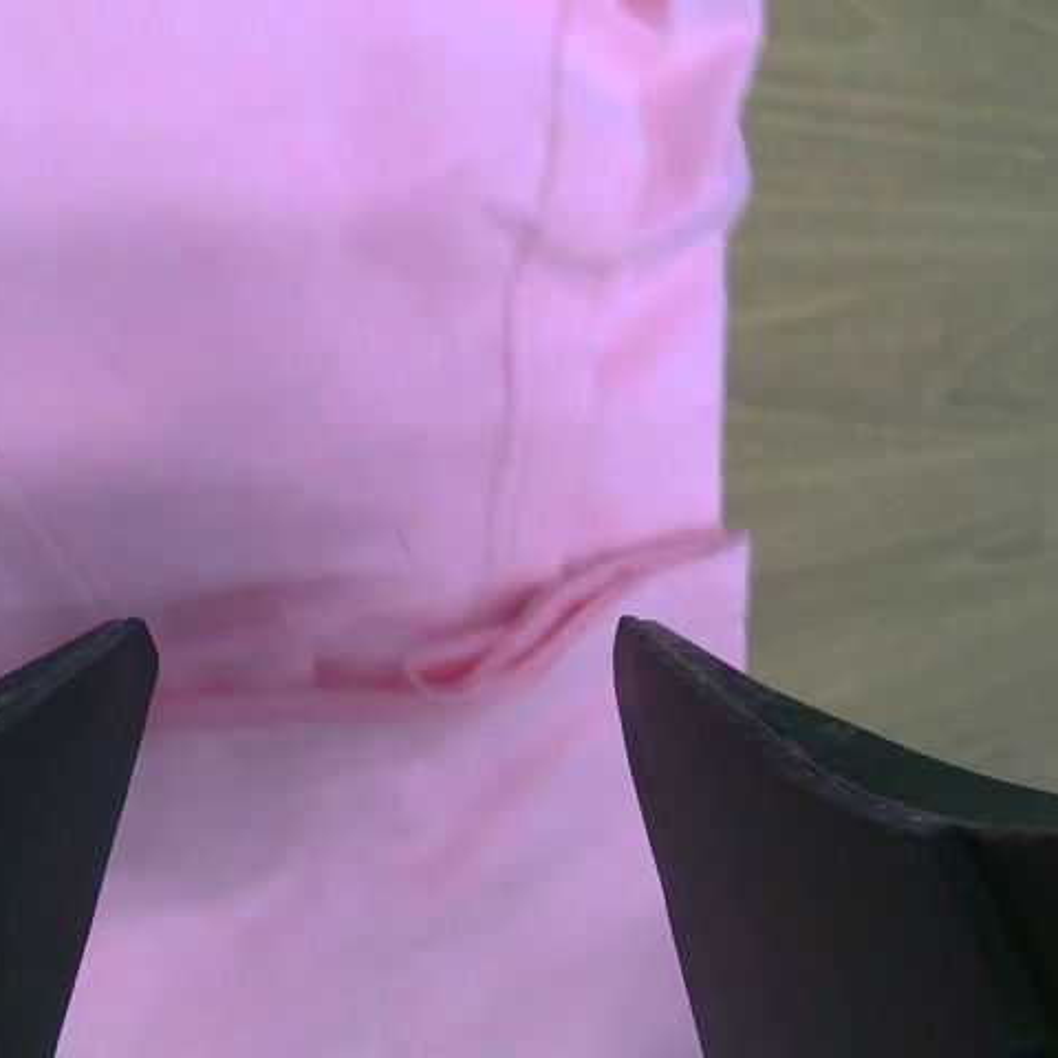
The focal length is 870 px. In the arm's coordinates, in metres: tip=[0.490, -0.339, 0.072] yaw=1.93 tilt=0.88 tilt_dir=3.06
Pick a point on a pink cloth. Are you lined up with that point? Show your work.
Pink cloth: pixel (285, 331)
Spot straight below the gripper: (291, 591)
Gap right in the picture: about -0.001 m
Gap up in the picture: about 0.056 m
Picture right, in the arm's axes = (cos(yaw), sin(yaw)) = (cos(1.93), sin(1.93)) = (-0.352, 0.936)
Picture up, in the arm's axes = (-sin(yaw), cos(yaw)) = (-0.936, -0.352)
Move = gap right * picture right + gap up * picture up = -0.001 * (-0.352, 0.936) + 0.056 * (-0.936, -0.352) = (-0.052, -0.021) m
New position = tip + move = (0.490, -0.339) + (-0.052, -0.021) = (0.438, -0.360) m
Distance to move = sqrt((-0.052)^2 + (-0.021)^2) = 0.056 m
Lined up (within 0.02 m)? 0.056 >= 0.02, so no
